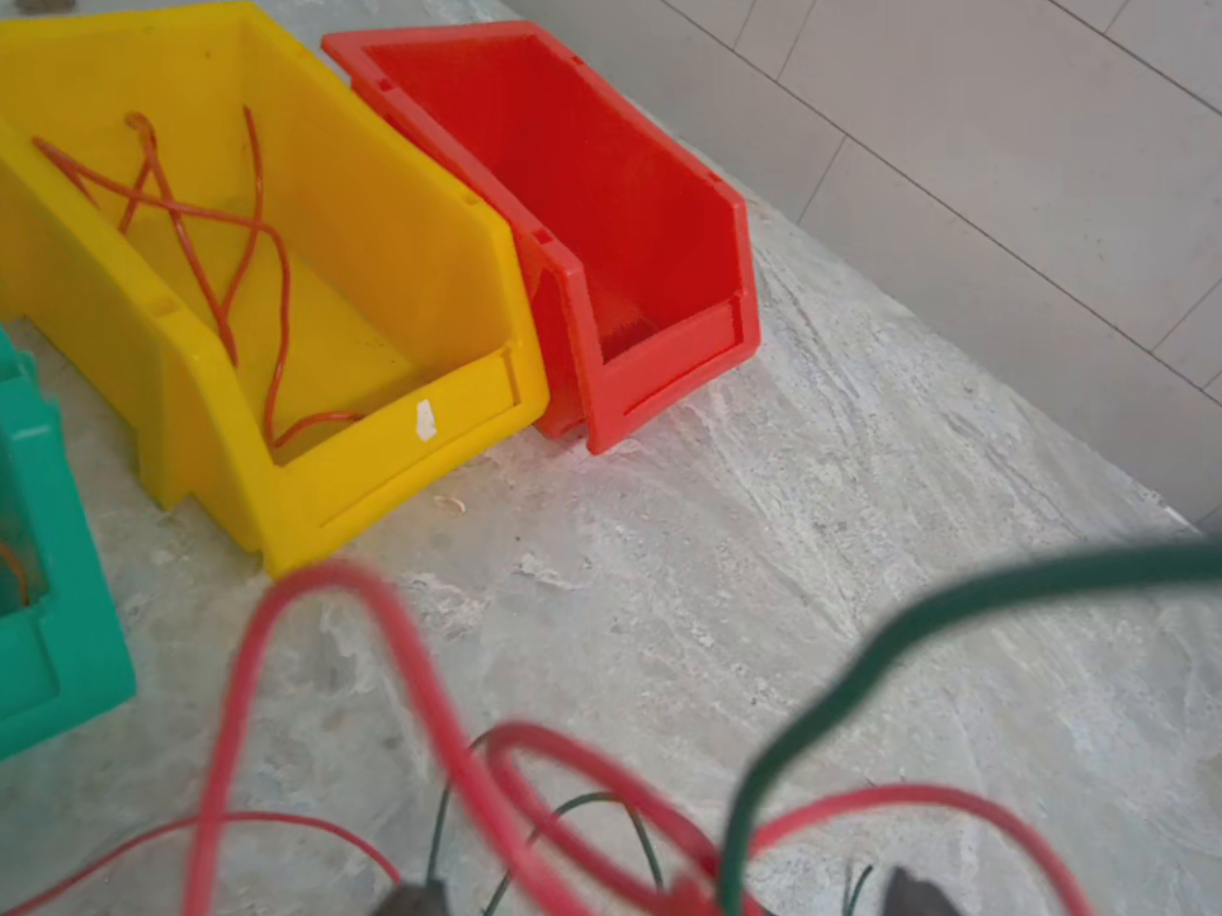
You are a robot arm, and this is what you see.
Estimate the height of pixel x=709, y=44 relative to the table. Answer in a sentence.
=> Its height is 3.6 centimeters.
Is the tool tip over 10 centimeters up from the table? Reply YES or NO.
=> YES
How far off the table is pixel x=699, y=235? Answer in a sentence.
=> Its height is 5.5 centimeters.
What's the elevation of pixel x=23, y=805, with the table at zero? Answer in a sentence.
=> It's 0.0 centimeters up.
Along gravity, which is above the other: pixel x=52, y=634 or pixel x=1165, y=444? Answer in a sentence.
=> Pixel x=52, y=634 is higher.
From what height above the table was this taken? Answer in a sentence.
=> It's 25.0 centimeters up.
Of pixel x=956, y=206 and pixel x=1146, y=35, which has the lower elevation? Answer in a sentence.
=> Pixel x=956, y=206 is lower.
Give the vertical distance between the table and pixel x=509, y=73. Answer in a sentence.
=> It's 6.2 centimeters up.
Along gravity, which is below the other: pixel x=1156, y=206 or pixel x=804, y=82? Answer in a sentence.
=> It's pixel x=804, y=82.
